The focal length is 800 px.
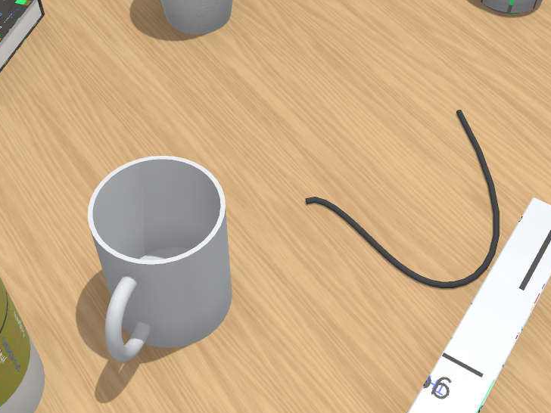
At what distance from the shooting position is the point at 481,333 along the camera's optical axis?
0.502 m

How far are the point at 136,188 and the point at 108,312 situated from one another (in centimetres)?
9.7

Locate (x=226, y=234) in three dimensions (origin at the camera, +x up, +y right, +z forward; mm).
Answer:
(-18, -31, 504)

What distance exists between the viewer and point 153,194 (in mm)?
537

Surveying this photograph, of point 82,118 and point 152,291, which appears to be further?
point 82,118

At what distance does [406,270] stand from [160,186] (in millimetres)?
187

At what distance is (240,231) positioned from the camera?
60.3cm

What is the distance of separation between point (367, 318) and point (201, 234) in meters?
0.131

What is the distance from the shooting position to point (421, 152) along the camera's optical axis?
2.143 ft

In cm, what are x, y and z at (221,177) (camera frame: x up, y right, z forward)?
(2.3, -4.3, 63.6)

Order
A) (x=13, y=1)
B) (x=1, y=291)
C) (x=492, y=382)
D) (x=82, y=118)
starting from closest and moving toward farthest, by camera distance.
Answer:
1. (x=1, y=291)
2. (x=492, y=382)
3. (x=82, y=118)
4. (x=13, y=1)

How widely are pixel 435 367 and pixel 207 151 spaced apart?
0.268m

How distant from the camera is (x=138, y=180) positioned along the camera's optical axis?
522 millimetres

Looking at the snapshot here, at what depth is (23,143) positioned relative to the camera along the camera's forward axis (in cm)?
65.8

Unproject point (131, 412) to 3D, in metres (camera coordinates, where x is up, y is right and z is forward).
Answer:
(-0.134, -0.094, 0.514)

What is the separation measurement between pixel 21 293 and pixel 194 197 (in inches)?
5.85

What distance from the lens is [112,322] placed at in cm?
46.3

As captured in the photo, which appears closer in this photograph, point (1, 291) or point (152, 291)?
point (1, 291)

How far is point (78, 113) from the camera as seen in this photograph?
67.9 cm

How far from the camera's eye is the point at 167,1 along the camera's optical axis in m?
0.717

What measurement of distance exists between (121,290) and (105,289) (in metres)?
0.111

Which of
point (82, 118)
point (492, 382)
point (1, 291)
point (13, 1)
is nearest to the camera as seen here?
point (1, 291)
